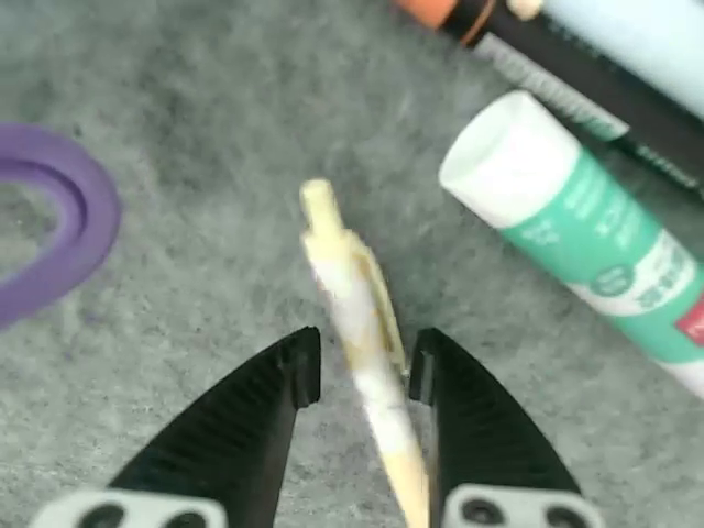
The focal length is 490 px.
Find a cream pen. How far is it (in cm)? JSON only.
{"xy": [359, 320], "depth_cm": 11.6}
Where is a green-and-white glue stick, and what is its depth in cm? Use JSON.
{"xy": [571, 231], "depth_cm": 8.3}
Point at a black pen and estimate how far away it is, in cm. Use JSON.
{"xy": [571, 98], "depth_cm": 8.5}
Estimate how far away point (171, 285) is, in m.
0.122
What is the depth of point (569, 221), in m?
0.082
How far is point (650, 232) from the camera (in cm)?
8.4
